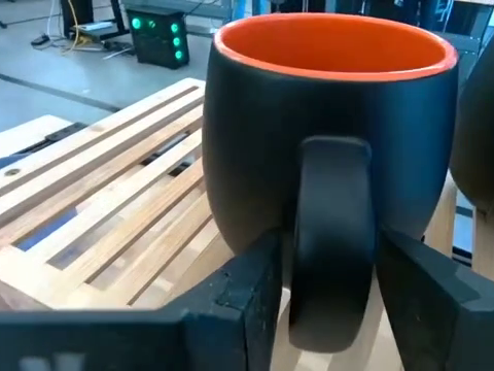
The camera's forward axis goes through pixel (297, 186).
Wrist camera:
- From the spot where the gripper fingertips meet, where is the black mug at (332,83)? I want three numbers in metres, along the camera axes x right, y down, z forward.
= (-0.001, -0.047, -0.016)
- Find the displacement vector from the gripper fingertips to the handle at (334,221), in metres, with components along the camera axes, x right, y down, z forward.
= (-0.001, -0.010, -0.027)
